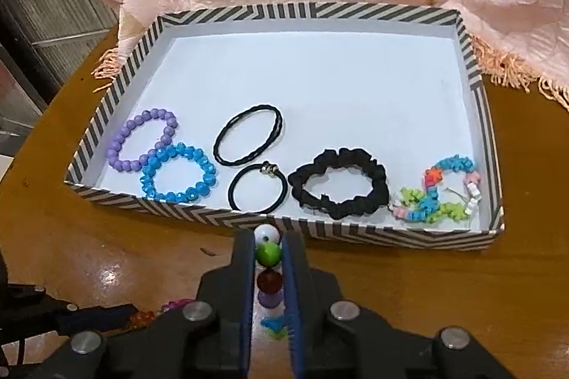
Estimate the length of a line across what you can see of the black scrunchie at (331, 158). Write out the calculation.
Real span ≈ 6.9 cm
Edges: (291, 193), (385, 174)
Apparent span = sqrt((385 - 291)^2 + (193 - 174)^2) = 96 px
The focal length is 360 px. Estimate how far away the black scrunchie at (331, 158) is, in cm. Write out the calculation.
Depth = focal length * real span / apparent span = 360 * 6.9 / 96 = 25.9 cm
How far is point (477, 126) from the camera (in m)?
0.244
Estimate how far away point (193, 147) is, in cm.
30.1
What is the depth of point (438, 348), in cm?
6.3
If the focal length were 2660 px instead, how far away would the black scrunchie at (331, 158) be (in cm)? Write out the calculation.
Depth = focal length * real span / apparent span = 2660 * 6.9 / 96 = 191.2 cm
